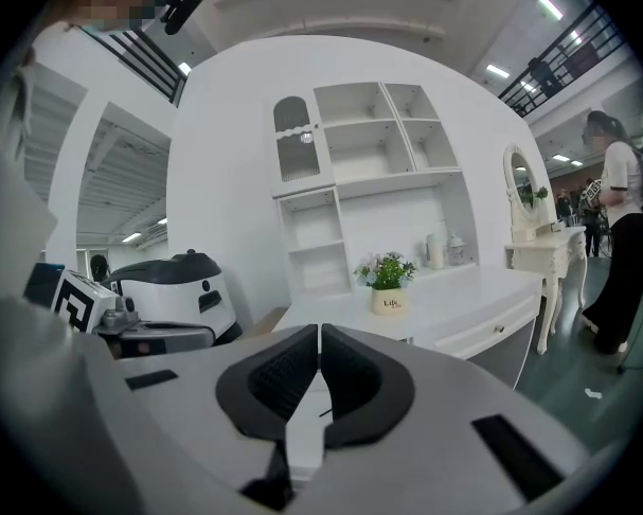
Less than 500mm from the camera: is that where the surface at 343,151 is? no
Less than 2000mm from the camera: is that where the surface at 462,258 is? yes
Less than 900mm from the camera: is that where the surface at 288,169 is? yes
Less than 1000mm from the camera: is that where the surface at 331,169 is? yes
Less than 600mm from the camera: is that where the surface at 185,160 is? no
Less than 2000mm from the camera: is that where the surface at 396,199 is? yes
